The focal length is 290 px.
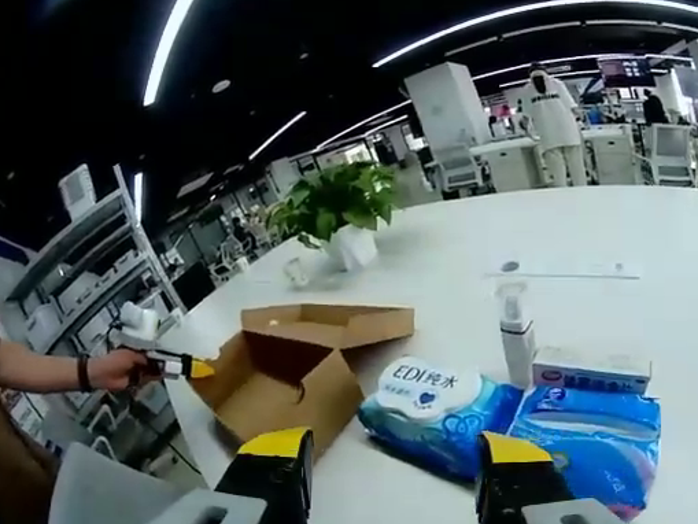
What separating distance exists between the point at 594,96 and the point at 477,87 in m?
2.488

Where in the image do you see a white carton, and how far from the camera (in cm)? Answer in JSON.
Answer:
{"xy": [591, 365], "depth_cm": 16.7}

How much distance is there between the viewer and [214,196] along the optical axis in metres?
5.489

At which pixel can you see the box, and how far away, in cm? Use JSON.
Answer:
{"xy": [296, 365], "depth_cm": 43.2}

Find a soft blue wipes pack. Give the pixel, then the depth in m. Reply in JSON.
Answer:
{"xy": [444, 410], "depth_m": 0.203}

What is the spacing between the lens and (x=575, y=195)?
0.683 meters

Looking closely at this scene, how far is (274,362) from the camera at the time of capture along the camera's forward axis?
0.493 metres

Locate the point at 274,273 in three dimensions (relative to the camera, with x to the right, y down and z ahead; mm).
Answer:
(-326, 45, 1247)

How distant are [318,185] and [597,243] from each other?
0.639 meters

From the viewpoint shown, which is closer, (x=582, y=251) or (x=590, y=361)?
(x=590, y=361)

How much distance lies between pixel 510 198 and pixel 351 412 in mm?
887

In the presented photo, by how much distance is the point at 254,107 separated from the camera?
382.2 cm

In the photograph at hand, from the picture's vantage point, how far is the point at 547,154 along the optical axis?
2.074 meters

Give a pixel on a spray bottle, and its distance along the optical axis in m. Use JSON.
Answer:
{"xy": [516, 324], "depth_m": 0.226}

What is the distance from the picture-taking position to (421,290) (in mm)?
552

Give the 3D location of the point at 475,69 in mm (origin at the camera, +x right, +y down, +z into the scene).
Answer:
(2341, -4110, 4609)

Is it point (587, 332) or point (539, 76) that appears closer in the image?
point (587, 332)

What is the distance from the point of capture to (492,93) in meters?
4.909

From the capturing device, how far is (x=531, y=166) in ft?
8.541

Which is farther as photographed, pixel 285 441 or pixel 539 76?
pixel 539 76

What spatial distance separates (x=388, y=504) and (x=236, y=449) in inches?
10.49
